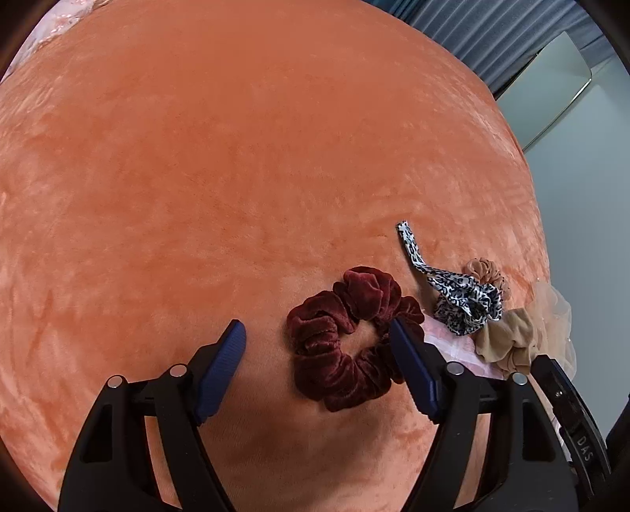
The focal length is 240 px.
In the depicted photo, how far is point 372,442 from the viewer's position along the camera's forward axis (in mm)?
121

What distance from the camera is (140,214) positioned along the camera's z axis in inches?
4.66

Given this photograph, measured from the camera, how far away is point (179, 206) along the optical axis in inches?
5.08

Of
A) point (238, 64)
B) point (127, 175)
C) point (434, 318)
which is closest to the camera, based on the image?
point (127, 175)

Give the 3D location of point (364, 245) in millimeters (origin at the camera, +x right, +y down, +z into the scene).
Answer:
(33, -7, 165)

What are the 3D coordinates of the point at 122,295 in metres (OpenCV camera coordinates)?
(-0.107, 0.022, 0.101)

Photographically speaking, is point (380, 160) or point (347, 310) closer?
point (347, 310)

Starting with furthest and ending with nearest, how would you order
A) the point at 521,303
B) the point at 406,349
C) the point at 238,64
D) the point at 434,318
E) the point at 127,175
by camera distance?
1. the point at 521,303
2. the point at 238,64
3. the point at 434,318
4. the point at 127,175
5. the point at 406,349

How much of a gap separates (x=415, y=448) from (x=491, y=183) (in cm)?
36.0

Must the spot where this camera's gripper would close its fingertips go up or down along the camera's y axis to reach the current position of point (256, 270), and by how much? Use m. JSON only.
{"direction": "up", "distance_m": 0.027}

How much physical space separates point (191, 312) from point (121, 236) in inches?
2.56

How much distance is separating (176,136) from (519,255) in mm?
425

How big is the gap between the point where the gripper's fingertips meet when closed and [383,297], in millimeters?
40

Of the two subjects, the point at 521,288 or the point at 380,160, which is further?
the point at 521,288

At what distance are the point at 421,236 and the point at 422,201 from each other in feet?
0.13

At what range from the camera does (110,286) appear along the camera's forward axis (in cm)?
9.9

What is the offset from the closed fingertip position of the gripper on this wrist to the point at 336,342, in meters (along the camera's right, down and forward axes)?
(0.010, 0.008, -0.016)

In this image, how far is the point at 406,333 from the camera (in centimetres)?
9.9

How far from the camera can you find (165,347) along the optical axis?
0.337ft

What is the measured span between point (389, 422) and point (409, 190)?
0.620ft

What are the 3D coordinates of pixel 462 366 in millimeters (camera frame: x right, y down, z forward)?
(54, 41, 71)

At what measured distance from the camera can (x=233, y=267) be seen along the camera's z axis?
13.0 cm

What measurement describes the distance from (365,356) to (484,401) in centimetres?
7.2

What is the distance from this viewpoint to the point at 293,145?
0.17 metres

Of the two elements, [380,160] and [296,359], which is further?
[380,160]

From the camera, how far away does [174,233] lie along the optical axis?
4.85 inches

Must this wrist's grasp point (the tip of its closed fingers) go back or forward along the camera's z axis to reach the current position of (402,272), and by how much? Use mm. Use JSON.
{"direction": "forward", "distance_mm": 39}
